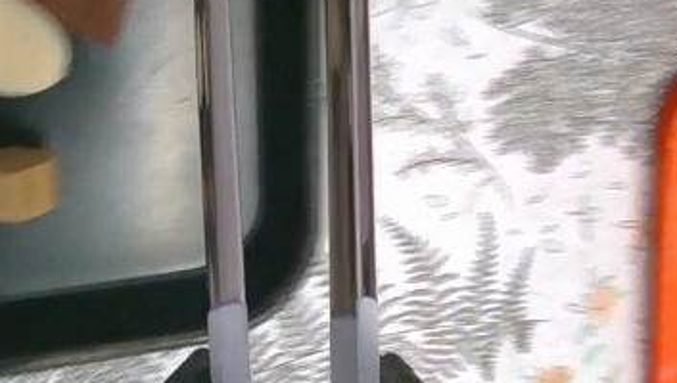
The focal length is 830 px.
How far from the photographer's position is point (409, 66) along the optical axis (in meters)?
0.285

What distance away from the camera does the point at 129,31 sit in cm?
24.7

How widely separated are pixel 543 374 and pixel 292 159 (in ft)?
0.542

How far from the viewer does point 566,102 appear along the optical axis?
0.313 metres

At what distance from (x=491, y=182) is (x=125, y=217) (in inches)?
5.33

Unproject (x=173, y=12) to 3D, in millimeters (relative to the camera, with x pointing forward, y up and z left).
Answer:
(250, 53, 50)

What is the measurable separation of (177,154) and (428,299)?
116 millimetres

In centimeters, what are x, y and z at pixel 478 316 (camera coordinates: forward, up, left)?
(33.2, -5.1, -5.6)

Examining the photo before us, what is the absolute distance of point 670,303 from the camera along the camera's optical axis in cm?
36.0

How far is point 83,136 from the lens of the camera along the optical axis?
0.827 ft

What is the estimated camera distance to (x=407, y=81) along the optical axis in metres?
0.287

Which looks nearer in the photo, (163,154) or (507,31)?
(163,154)

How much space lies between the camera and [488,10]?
28.9 centimetres

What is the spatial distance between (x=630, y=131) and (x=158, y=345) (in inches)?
7.83

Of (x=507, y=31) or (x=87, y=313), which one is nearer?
(x=87, y=313)

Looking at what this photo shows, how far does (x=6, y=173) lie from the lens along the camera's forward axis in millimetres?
226

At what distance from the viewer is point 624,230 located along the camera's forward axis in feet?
1.132

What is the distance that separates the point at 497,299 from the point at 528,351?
33 millimetres

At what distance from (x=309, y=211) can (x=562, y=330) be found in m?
0.147

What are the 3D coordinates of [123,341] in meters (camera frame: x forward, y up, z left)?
(0.255, -0.048, 0.068)

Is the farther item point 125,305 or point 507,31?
point 507,31
